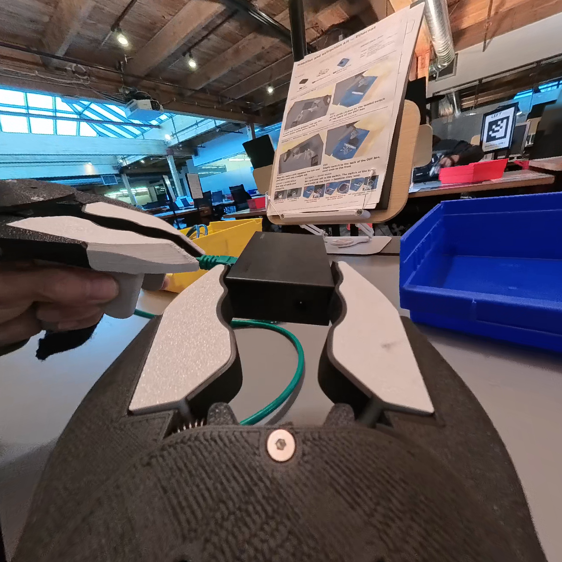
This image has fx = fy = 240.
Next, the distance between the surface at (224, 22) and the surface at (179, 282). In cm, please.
537.3 centimetres.
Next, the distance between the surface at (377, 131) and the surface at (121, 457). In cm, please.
58.7 centimetres.
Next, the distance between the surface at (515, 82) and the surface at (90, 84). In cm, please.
842.5 centimetres.
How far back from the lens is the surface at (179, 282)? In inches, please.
18.1 inches.
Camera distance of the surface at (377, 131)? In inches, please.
18.6 inches.
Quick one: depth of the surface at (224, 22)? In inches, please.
149.0 inches.
